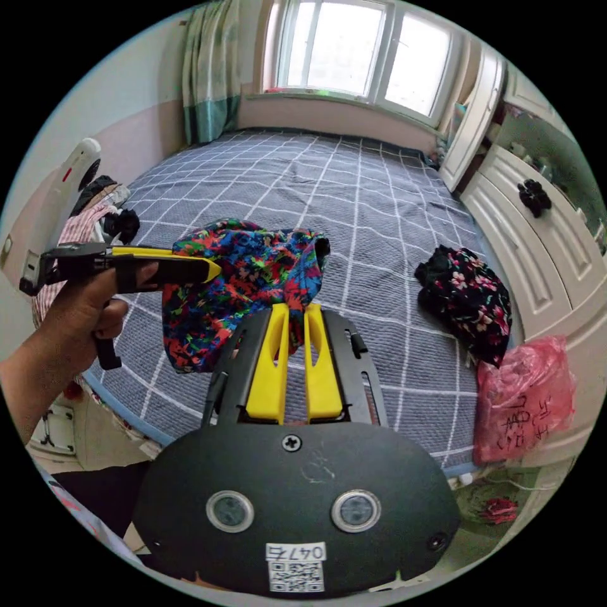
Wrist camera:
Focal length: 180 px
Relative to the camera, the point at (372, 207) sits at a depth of 55.8 cm.
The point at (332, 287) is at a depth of 39.6 cm.
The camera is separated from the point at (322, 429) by 4.8 cm.
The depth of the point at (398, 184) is 69.4 cm.
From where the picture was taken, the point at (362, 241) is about 46.7 cm away.
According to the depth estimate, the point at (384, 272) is 42.3 cm from the camera.
